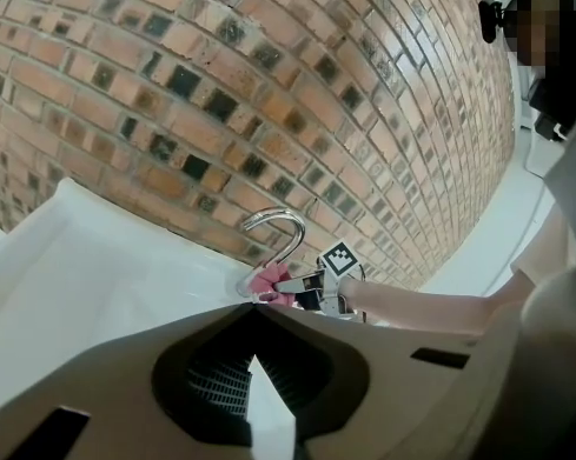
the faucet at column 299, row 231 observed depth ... 14.4 inches
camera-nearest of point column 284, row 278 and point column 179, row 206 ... Point column 179, row 206
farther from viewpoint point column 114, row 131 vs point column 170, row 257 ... Point column 170, row 257
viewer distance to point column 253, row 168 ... 13.3 inches
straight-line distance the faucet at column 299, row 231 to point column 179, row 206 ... 10.3 inches
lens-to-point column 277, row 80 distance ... 10.0 inches
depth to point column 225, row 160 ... 12.2 inches
